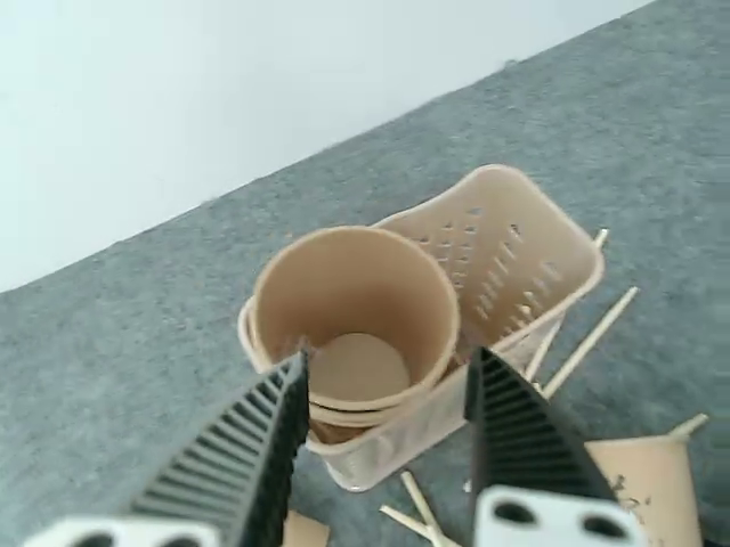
Distance of the spot at (557, 523) from the lens?
~7.3 centimetres
Let me know the depth of the spot at (183, 223).
~35.7 centimetres
how far away is the spot at (394, 169) from the camera in this shot
~37.2 centimetres
